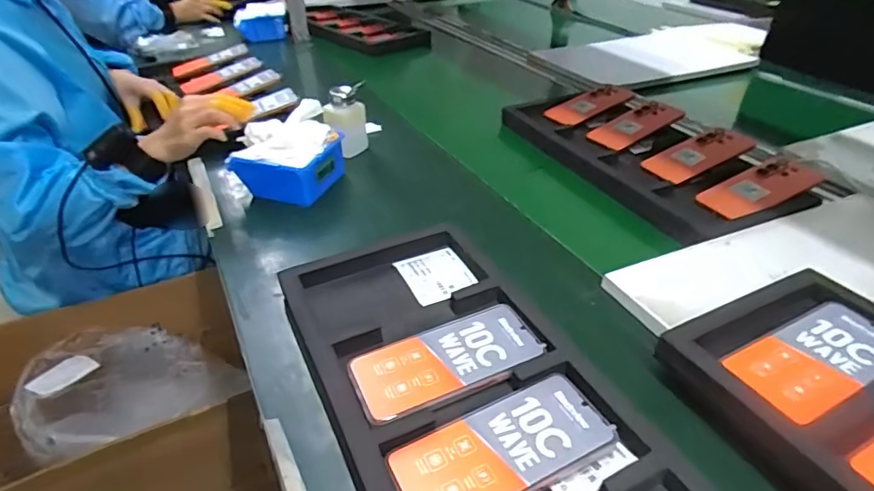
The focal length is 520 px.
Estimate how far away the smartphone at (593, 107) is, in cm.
100.6
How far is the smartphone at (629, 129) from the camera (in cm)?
91.7
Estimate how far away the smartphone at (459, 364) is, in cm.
48.1
